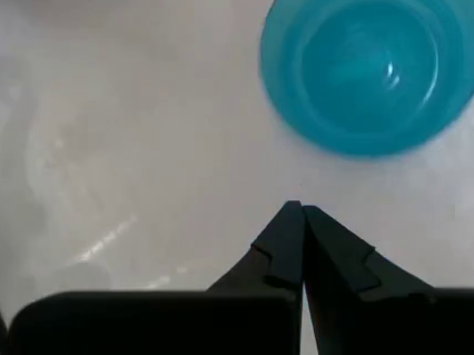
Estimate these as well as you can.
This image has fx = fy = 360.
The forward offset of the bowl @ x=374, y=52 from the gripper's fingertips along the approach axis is 15.0 cm.
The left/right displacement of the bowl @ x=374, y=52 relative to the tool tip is 6.1 cm right.
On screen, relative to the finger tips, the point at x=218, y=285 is lower.
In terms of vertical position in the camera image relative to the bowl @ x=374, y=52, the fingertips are further down.
